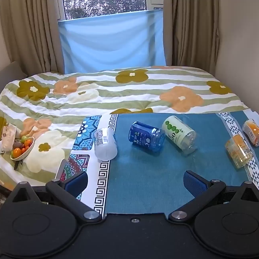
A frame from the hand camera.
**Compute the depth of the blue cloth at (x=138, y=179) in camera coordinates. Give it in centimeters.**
Approximately 35.6 centimeters.

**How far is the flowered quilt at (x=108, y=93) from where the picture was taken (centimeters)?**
103.0 centimeters, roughly.

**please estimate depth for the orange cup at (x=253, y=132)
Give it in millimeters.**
The depth is 366 millimeters.

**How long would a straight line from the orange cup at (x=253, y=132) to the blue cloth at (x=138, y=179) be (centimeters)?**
Best guess: 40.7 centimeters.

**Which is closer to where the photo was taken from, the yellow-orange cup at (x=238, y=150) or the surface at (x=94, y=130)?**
The yellow-orange cup at (x=238, y=150) is closer.

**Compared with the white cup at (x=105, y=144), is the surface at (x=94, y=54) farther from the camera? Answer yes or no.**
Yes

